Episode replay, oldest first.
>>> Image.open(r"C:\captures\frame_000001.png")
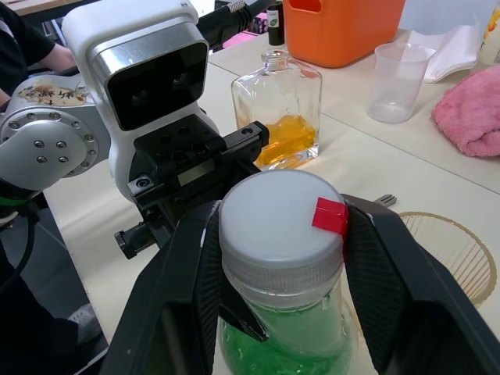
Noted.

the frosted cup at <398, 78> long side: 10.9 cm
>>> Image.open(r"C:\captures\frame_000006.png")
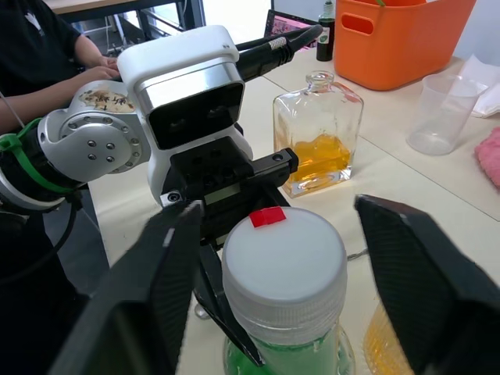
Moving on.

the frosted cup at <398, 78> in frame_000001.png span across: 6.1 cm
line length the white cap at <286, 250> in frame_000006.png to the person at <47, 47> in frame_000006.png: 114.1 cm
